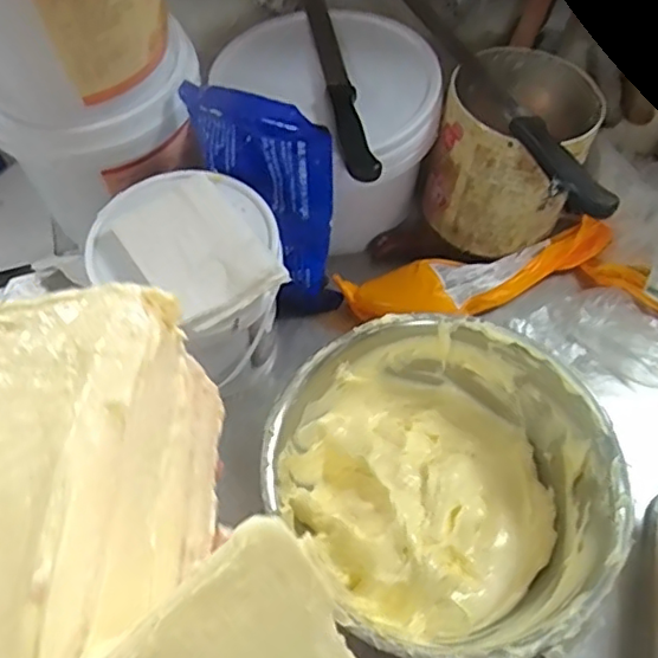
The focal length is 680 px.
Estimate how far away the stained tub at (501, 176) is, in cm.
70.0
